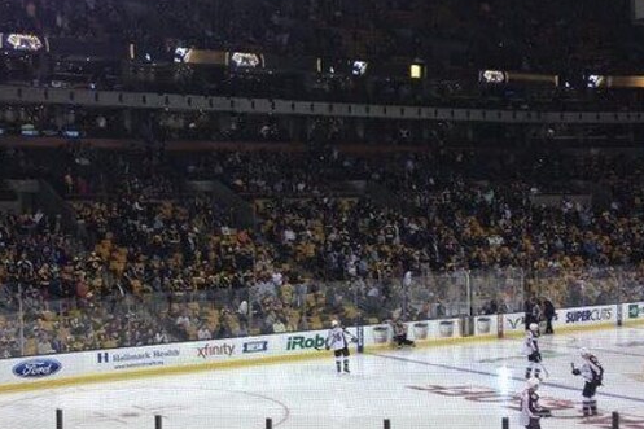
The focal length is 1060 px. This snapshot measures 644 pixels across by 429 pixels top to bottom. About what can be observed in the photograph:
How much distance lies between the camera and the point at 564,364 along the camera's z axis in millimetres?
21996

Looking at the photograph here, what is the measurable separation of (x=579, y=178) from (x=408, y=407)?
90.2ft

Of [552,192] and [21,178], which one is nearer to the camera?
[21,178]

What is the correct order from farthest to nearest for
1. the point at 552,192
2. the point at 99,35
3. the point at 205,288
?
the point at 552,192 → the point at 99,35 → the point at 205,288

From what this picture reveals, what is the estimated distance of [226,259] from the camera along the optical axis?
1031 inches

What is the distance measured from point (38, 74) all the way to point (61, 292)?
418 inches

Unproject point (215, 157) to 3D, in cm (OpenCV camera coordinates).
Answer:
(-341, -183, 3397)

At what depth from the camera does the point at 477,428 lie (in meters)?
13.7

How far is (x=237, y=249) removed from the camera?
27.0 meters

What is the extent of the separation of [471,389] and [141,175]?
49.7ft

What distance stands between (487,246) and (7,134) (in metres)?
14.7

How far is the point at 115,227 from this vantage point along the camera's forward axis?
2628 centimetres

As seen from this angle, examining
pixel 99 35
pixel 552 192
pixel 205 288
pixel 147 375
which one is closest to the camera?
pixel 147 375

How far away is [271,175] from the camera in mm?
33949

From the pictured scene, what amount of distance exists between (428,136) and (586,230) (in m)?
7.91

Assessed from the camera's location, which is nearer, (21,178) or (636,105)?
(21,178)

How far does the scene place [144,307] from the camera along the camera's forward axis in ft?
65.9

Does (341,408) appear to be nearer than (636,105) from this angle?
Yes

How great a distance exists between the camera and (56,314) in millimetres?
18752

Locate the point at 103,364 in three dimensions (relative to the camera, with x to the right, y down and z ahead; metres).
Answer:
(-4.12, 2.83, 19.65)

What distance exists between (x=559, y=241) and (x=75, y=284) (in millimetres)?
18413

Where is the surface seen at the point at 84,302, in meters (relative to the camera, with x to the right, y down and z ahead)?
(-4.32, 1.61, 19.05)

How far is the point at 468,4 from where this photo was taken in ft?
151
